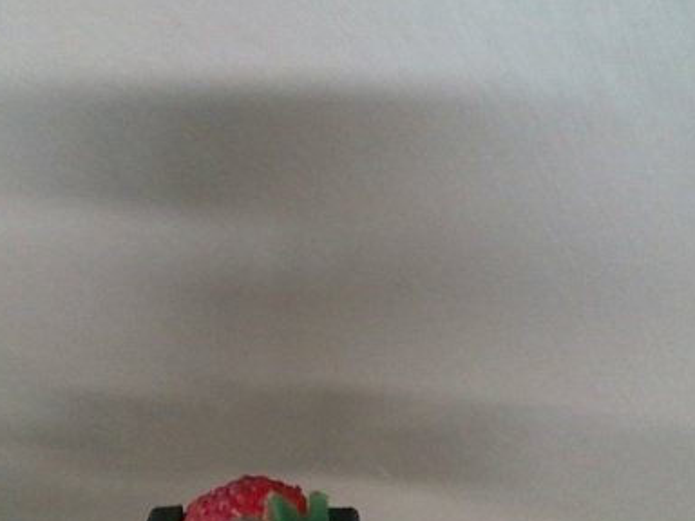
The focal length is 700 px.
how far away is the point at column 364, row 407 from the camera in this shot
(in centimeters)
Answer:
20.9
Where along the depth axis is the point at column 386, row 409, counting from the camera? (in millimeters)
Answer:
208
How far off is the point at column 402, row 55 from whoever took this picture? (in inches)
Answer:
7.2
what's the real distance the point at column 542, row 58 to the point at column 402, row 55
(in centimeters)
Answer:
3.5
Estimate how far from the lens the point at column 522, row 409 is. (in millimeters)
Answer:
205
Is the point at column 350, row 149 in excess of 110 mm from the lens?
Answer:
Yes.
